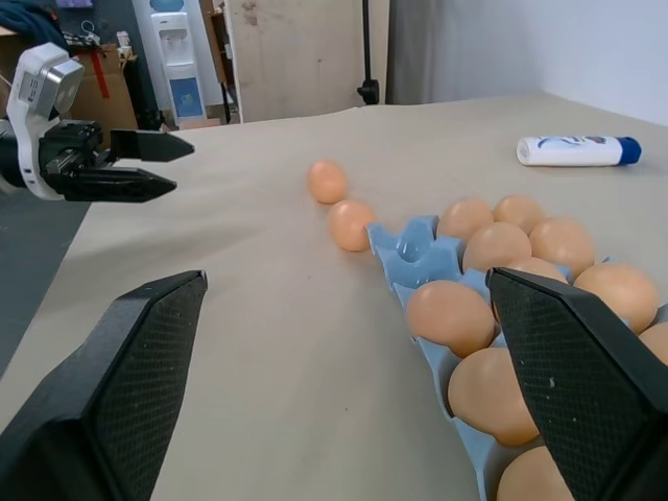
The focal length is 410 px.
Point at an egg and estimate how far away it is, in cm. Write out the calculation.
Location: (449, 313)
Edge pixels: (411, 297), (493, 335)
Size in pixels = sqrt((493 - 411)**2 + (335 - 297)**2) = 90 px
Real size ~ 4.6 cm
Distance = focal length * real size / size in pixels = 410 * 4.6 / 90 = 21.0 cm
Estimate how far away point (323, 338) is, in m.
0.26
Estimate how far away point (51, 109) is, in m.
0.31
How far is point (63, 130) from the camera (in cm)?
32.2
